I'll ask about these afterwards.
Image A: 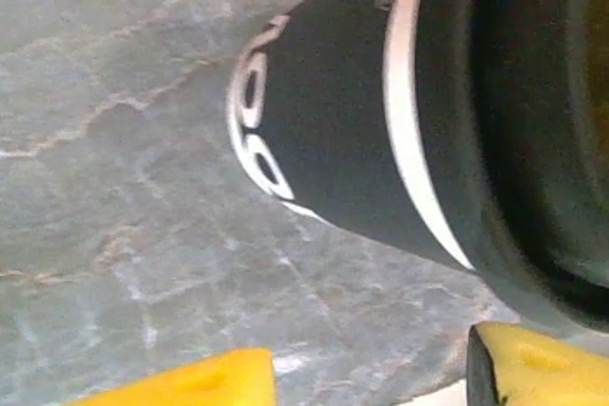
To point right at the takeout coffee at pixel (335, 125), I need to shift 7 mm to the left and 11 mm up.
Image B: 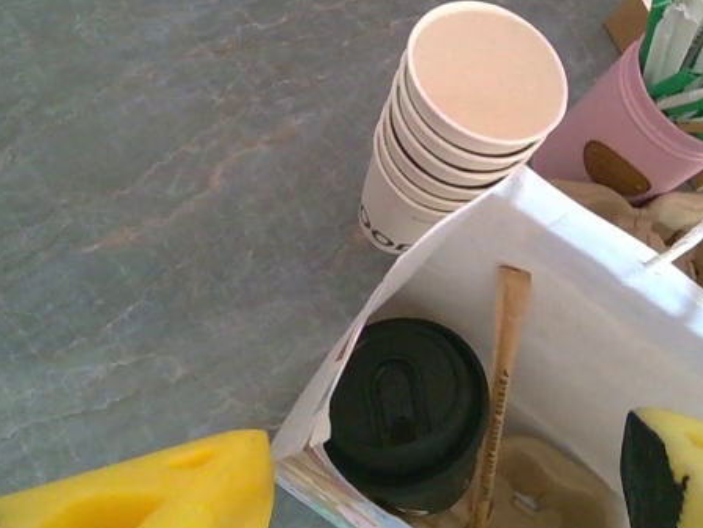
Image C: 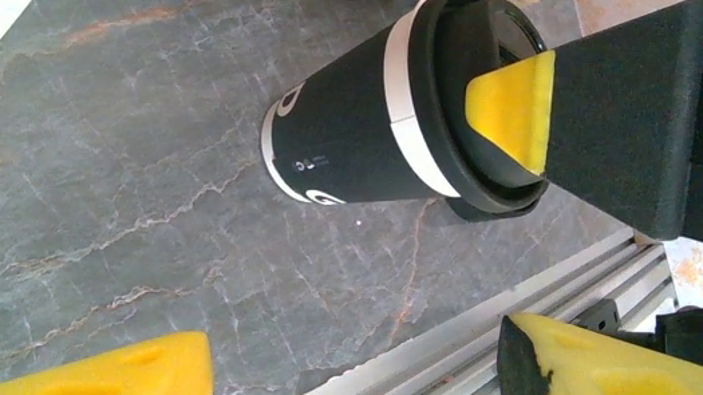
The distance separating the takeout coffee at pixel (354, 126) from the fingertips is 123 mm.
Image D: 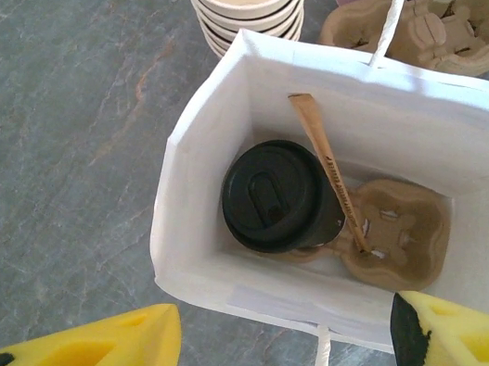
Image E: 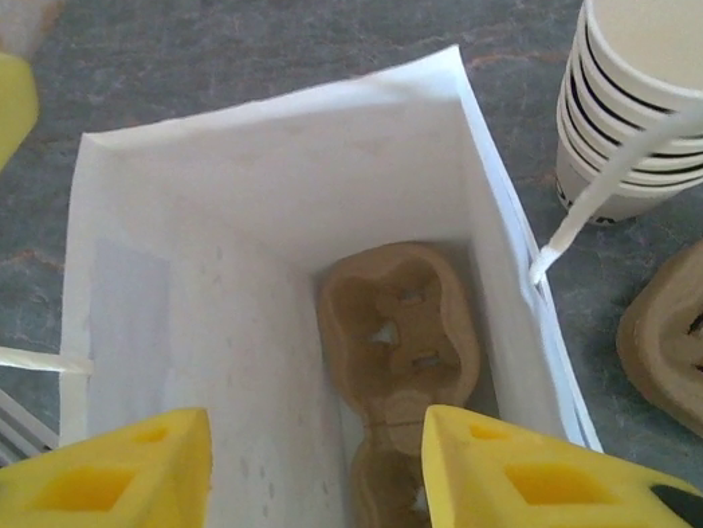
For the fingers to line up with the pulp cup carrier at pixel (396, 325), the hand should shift 57 mm to the right.
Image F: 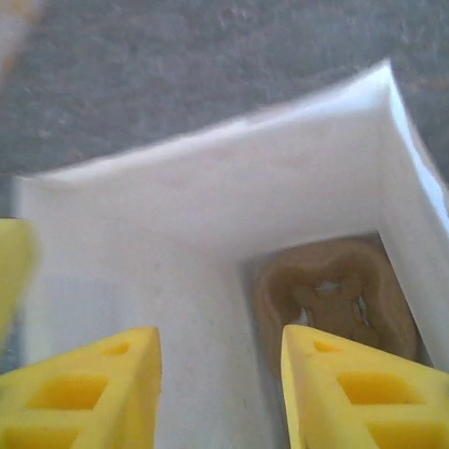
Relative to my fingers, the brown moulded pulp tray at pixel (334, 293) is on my right.
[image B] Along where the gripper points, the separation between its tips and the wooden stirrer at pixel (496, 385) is 170 mm.
